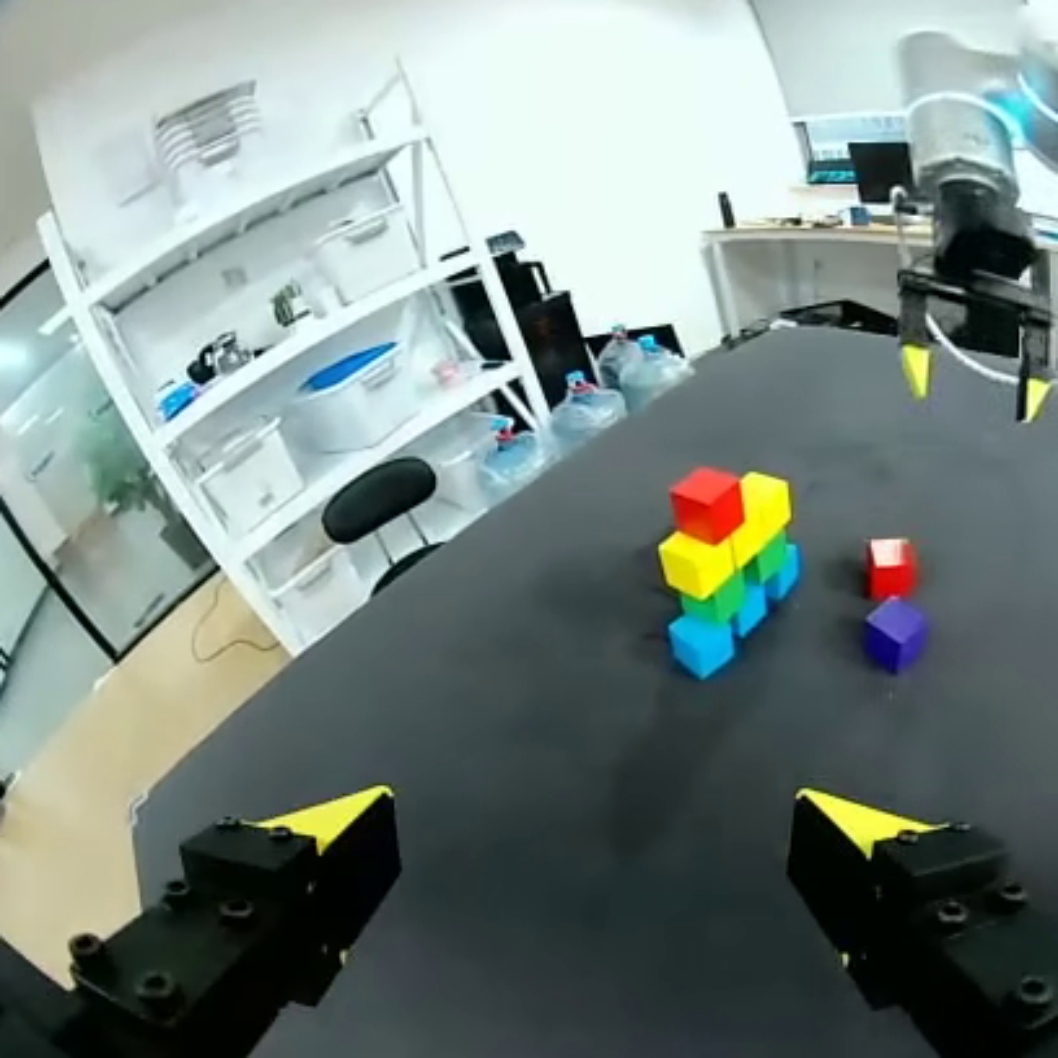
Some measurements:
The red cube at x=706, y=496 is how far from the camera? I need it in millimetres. 293 mm
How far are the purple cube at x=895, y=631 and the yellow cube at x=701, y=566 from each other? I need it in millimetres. 128 mm
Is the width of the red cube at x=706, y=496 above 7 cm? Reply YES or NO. NO
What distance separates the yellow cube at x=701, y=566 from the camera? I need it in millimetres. 305 mm
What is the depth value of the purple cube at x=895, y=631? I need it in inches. 11.5 in
